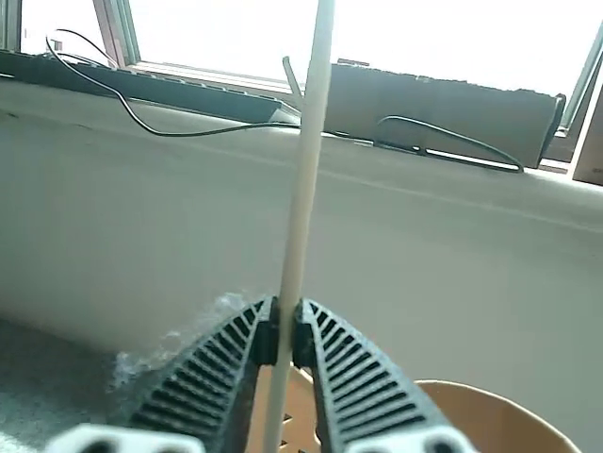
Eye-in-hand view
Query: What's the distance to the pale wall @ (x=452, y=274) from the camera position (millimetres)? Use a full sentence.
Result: The range from the camera to the pale wall @ (x=452, y=274) is 349 millimetres.
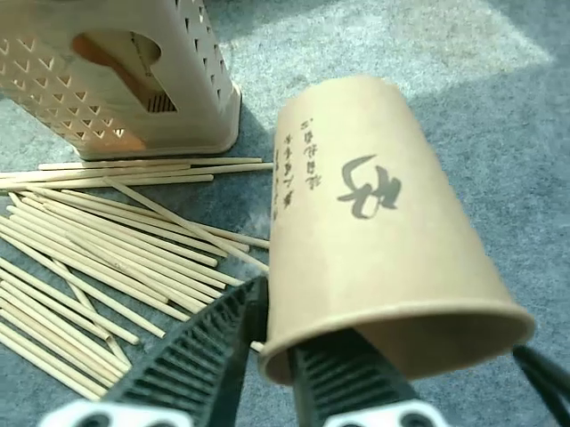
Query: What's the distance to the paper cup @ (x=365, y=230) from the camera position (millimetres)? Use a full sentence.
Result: The range from the camera to the paper cup @ (x=365, y=230) is 99 millimetres.
